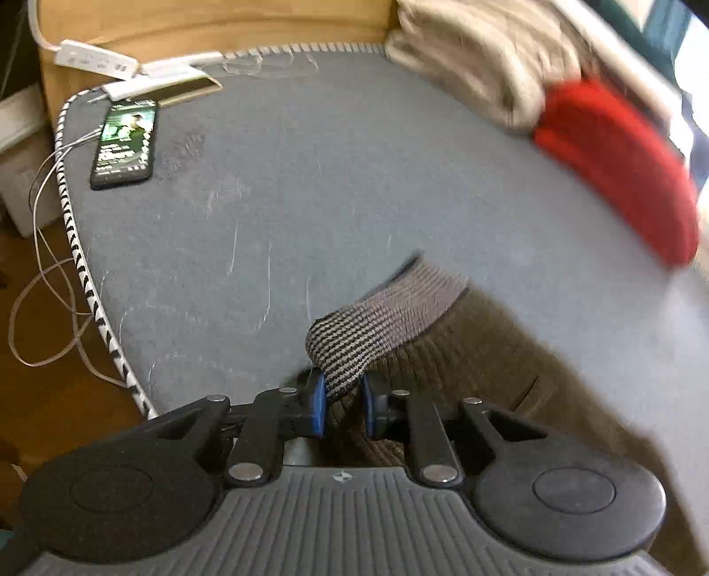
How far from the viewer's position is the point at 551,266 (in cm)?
41.0

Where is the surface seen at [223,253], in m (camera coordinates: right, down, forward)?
(-0.128, -0.045, 0.309)

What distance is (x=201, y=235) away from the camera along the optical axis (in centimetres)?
31.6

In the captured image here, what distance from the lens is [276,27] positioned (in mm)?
614

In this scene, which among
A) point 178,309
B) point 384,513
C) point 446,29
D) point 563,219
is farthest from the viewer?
point 446,29

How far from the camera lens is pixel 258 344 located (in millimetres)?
262

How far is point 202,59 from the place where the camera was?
0.531 meters

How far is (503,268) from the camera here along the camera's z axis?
37.8 cm

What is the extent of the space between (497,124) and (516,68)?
174 mm

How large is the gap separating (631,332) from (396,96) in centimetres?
65.1

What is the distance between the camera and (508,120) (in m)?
0.708

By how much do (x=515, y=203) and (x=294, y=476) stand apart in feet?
1.771

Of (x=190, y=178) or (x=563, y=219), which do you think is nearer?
(x=190, y=178)

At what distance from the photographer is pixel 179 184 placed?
35.1 cm

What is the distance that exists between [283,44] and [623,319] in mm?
960

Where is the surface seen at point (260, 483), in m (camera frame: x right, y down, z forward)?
(-0.019, 0.038, 0.059)

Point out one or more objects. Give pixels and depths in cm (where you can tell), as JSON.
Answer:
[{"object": "white power strip", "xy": [95, 62]}, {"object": "red cushion", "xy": [621, 169], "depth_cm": 57.6}, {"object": "mattress", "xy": [310, 177], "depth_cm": 40.1}, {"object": "grey striped waistband", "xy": [377, 324]}, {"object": "pants", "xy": [488, 355]}, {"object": "phone", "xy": [124, 144]}]

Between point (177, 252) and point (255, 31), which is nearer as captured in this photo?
point (177, 252)
